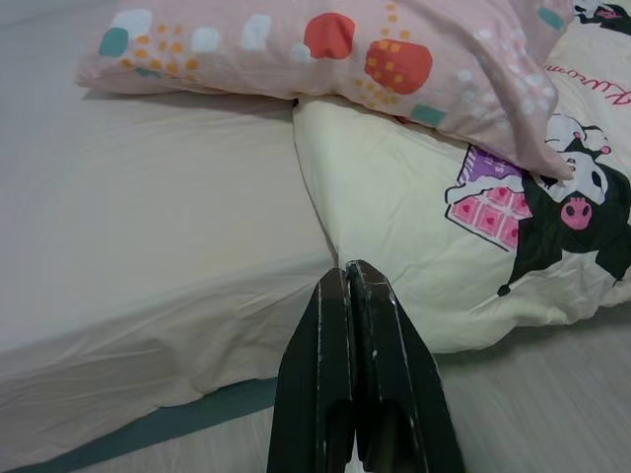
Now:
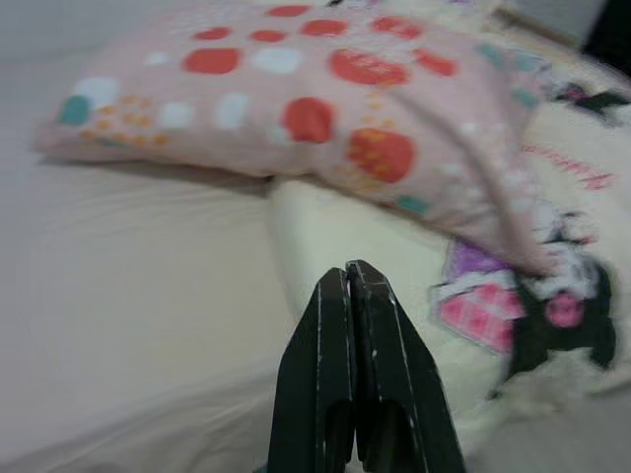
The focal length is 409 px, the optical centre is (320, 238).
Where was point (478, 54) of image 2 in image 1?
out of view
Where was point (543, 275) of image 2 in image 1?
[556, 178]
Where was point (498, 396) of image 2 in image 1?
[510, 292]
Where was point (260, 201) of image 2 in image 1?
[286, 124]
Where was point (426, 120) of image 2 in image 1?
[442, 28]
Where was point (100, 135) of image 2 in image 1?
[137, 64]
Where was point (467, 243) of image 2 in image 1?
[481, 150]
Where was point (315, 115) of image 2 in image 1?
[334, 31]
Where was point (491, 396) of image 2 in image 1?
[503, 292]
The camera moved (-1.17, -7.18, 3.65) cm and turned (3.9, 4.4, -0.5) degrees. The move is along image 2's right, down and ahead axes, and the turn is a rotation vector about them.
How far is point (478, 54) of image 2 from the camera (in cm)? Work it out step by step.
Match in image 1: out of view, so can't triangulate
Estimated depth ≈ 53.6 cm
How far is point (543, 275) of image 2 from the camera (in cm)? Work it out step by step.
Match in image 1: (556, 178)
Lens distortion: small
Without the rotation = (556, 178) rotated by (-3.9, -4.4, 0.5) degrees = (515, 210)
Disparity in y = 210 - 275 = -65 px
Pixels from centre = 210 - 238 = -28 px
Depth = (focal length × move down - pixels from centre × move ahead) / disparity = (409 × (-7.18) - (-28) × 3.65) / (-65) = (-2936.62 - (-102.2)) / (-65) = -2834.42 / (-65) = 43.6 cm
